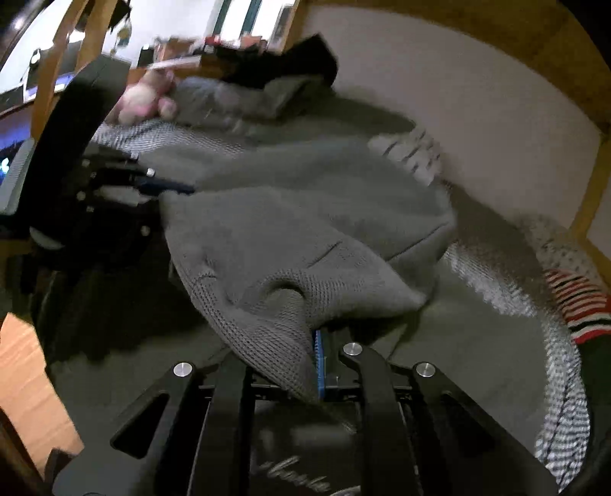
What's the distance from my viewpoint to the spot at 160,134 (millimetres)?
518

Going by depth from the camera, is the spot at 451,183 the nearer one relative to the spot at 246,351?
No.

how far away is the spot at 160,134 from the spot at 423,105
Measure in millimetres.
1157

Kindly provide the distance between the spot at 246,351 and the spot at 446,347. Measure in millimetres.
195

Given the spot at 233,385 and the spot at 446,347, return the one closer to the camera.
spot at 233,385

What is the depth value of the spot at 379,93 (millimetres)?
1019

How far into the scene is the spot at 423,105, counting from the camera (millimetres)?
930

